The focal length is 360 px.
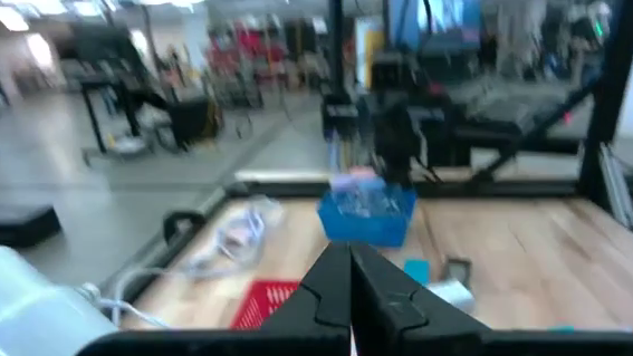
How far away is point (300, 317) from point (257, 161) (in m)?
3.769

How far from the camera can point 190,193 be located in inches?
122.11

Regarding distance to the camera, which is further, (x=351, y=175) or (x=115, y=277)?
(x=115, y=277)

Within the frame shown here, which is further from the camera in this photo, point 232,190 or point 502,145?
point 502,145

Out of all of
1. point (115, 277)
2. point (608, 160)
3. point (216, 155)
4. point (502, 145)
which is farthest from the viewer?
point (216, 155)

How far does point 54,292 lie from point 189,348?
307 mm

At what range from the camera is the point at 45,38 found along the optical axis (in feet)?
15.592

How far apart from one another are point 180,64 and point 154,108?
3.059ft

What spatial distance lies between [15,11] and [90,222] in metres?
3.733

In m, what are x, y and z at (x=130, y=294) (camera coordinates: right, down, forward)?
(-0.247, 0.154, 0.472)

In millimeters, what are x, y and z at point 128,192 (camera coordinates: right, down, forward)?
(-1671, 132, 3214)

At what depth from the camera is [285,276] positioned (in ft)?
1.698

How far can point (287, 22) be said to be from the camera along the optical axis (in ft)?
16.211

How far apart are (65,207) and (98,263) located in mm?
1168

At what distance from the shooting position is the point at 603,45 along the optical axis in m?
0.622

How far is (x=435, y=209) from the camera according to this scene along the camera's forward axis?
0.683 m

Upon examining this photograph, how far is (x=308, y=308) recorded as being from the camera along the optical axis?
0.212ft

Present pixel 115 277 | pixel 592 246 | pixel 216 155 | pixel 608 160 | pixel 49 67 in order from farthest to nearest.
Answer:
1. pixel 49 67
2. pixel 216 155
3. pixel 115 277
4. pixel 608 160
5. pixel 592 246

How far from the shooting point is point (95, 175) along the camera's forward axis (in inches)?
145.22

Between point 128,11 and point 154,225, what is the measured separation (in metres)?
3.548

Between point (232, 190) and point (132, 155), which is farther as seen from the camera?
point (132, 155)

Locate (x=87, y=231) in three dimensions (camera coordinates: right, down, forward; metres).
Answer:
(-1.636, 0.385, 2.560)

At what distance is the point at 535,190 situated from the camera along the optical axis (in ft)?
2.300
